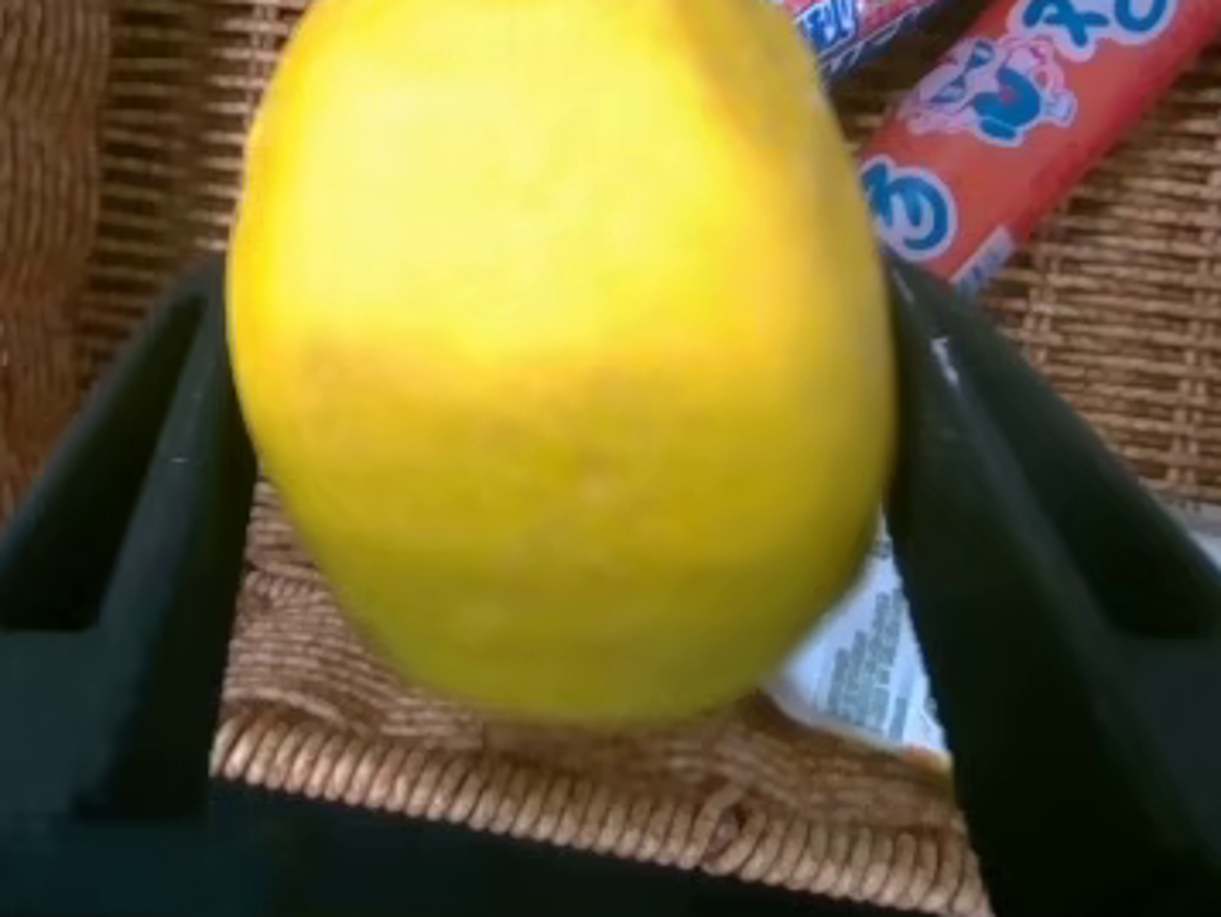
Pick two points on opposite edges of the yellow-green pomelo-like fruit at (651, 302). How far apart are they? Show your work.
Physical size ≈ 5.8 cm
Edges: (227, 302), (884, 302)
Size in the image = 884 - 227 = 657 px
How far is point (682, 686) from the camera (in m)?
0.103
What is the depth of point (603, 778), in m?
0.151
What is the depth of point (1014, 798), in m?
0.086
